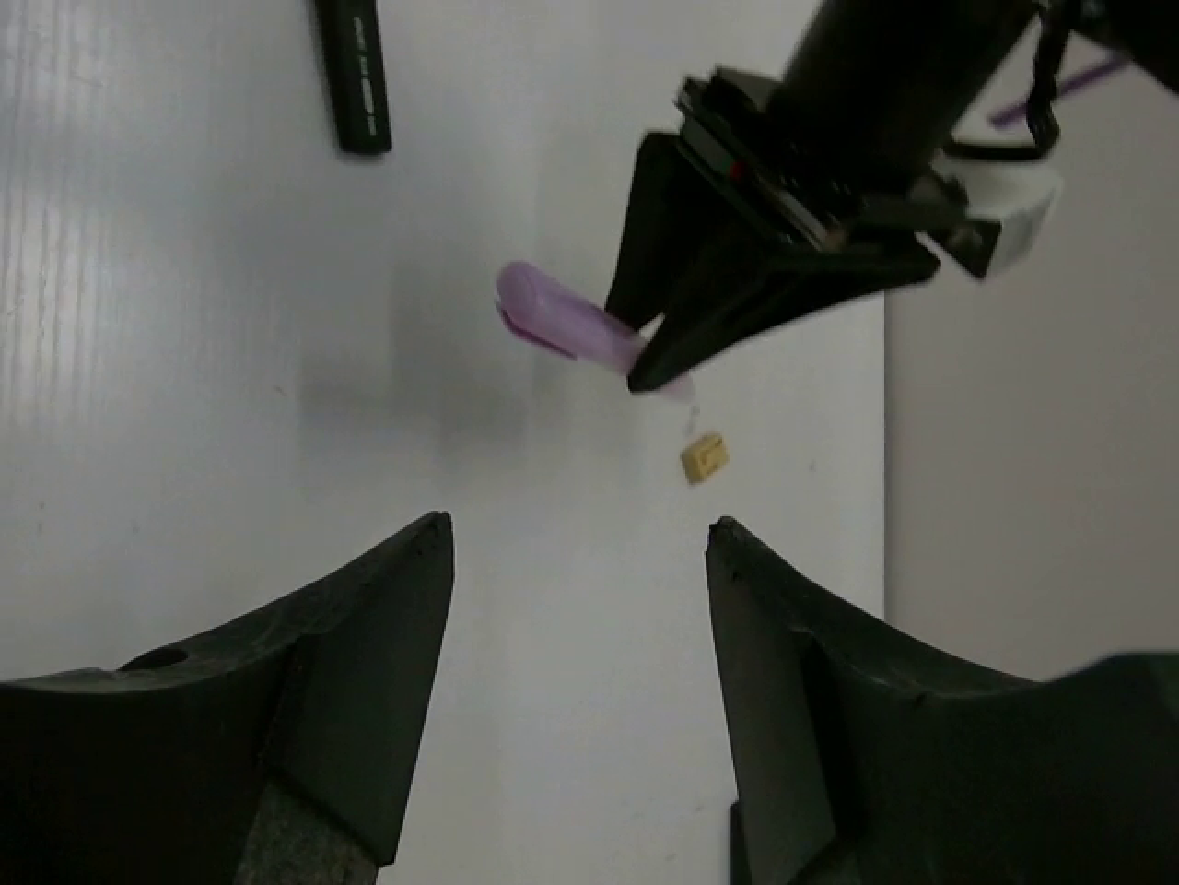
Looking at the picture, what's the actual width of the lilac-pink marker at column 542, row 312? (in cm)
~2.0 cm
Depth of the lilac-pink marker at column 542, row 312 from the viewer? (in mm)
~222 mm
